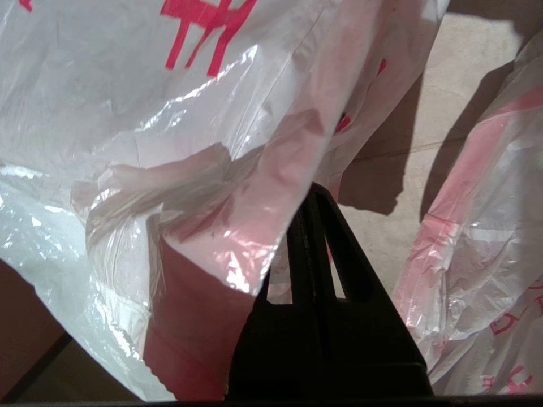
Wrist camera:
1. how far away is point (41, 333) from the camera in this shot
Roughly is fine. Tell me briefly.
Depth: 75 cm.
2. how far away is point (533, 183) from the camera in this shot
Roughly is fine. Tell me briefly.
Depth: 27 cm.
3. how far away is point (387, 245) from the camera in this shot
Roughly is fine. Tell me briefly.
Depth: 49 cm.
